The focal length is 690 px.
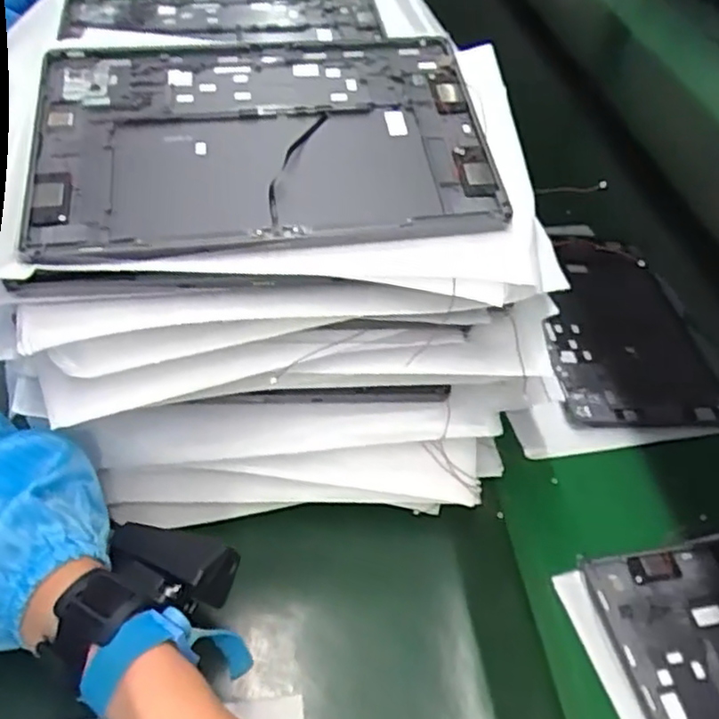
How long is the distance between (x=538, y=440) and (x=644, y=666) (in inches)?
6.84

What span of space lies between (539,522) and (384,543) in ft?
0.37

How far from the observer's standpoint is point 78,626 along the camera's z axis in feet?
1.07

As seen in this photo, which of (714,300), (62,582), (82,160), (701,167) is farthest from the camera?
(701,167)

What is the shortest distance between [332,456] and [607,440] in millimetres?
245

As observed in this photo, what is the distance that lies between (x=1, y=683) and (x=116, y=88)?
36.1 centimetres

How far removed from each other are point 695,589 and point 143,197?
0.43 m

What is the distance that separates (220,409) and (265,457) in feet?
0.14

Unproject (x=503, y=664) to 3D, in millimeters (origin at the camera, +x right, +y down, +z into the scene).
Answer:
(89, 189, 431)

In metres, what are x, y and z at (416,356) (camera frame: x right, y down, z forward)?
(0.033, -0.002, 0.395)

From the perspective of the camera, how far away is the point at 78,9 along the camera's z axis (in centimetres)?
56.8

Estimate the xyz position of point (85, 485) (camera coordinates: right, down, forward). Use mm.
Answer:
(-154, 71, 392)

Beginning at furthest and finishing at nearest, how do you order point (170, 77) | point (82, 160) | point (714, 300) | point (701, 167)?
point (701, 167) > point (714, 300) > point (170, 77) > point (82, 160)

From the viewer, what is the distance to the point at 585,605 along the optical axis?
45.9cm

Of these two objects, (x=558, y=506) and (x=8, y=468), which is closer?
(x=8, y=468)

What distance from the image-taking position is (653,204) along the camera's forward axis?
2.621 feet

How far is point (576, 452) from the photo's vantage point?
0.55 m

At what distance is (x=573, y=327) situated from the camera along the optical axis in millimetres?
638

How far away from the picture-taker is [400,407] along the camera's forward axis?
1.483ft

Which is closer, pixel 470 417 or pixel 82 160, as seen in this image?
pixel 82 160

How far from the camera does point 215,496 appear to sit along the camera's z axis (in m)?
0.45

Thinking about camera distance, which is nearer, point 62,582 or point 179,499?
point 62,582

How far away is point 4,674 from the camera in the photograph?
0.41m
